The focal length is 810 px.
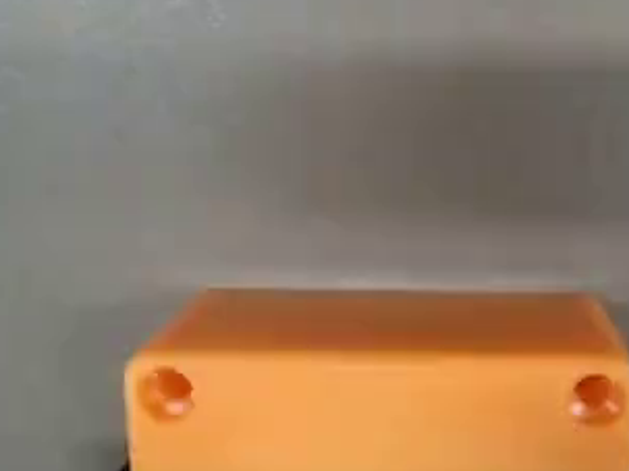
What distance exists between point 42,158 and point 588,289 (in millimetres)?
101

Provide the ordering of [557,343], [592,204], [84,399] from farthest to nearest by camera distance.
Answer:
1. [84,399]
2. [592,204]
3. [557,343]

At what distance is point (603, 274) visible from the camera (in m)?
0.141

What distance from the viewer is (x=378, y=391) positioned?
0.379ft

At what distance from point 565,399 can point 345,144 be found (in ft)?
0.193

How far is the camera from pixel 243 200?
14.8cm

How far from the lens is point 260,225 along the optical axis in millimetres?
149

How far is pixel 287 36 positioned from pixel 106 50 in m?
0.032

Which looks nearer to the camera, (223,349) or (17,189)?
(223,349)

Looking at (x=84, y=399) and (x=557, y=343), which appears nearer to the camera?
(x=557, y=343)

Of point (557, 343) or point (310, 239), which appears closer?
point (557, 343)

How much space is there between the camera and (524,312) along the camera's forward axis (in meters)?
0.132

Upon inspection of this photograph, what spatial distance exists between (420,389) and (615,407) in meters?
0.028

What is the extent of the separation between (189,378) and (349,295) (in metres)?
0.036

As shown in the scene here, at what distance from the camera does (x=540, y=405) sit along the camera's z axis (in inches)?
4.42

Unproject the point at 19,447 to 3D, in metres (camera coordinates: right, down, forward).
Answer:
(-0.055, 0.040, 0.166)

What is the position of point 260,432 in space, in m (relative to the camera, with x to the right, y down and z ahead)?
(-0.007, 0.028, 0.120)

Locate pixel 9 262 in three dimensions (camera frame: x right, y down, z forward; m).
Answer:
(-0.055, 0.005, 0.157)

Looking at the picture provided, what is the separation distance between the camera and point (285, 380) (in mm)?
118

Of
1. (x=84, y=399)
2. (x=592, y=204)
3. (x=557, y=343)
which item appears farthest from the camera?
(x=84, y=399)

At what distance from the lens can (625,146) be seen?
0.136m

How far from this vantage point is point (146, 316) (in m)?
0.156

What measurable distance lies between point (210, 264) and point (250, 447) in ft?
0.136
